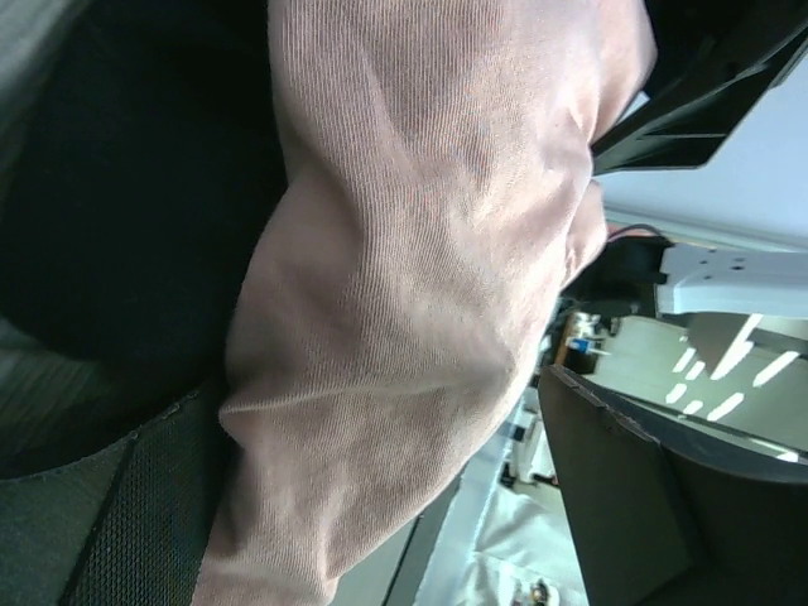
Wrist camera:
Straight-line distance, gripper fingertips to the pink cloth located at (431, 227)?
It's 61 millimetres.
